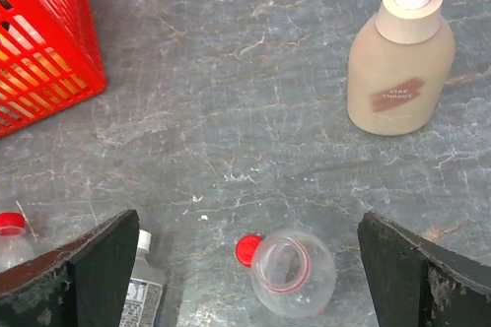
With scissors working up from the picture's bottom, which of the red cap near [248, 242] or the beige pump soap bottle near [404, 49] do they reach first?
the red cap

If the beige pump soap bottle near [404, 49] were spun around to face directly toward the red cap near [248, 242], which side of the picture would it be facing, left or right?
left

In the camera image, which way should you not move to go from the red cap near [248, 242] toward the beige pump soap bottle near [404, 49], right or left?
left

